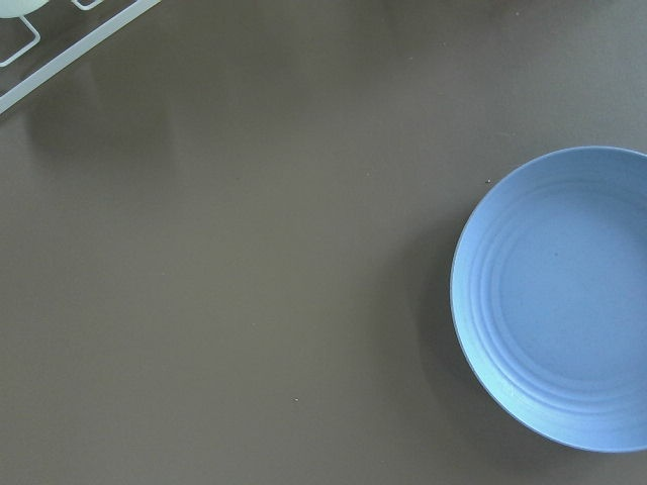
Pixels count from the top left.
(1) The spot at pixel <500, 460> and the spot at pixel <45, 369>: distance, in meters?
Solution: 0.370 m
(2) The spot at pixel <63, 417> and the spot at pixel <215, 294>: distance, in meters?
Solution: 0.158 m
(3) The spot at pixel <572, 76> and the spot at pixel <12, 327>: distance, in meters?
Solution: 0.513 m
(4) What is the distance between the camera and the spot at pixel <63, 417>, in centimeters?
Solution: 37.9 cm
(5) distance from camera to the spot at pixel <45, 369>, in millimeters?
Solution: 384 mm
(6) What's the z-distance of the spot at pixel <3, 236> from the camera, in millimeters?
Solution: 399 mm
